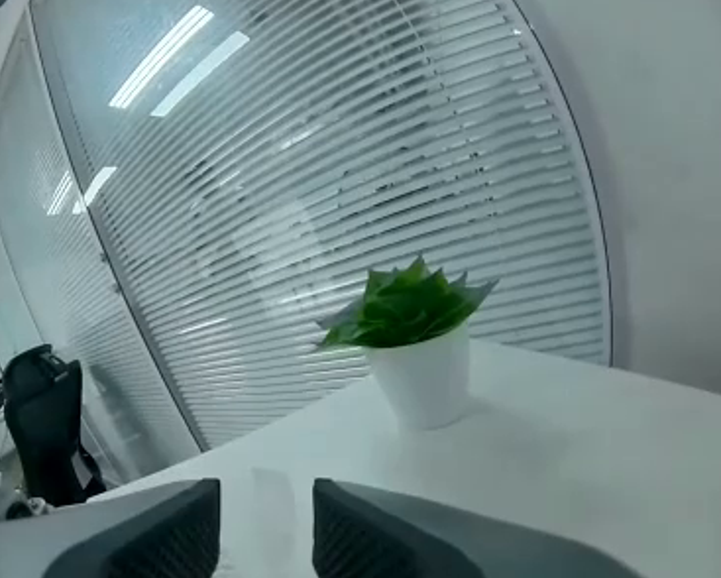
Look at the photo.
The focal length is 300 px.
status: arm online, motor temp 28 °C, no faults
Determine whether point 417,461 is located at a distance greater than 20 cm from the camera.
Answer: Yes.
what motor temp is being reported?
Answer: 28 °C
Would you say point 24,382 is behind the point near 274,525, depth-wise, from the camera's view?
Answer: Yes.
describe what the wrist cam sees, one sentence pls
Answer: A gripper's two dark, ridged fingers point toward a potted green plant on a white table, with blinds behind glass in the background and a black chair off to the left.
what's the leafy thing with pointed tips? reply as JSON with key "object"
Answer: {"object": "potted plant"}
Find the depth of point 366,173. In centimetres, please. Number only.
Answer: 49.9
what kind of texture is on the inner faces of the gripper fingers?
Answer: They have a ridged, ribbed texture.
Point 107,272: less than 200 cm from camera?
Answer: Yes.
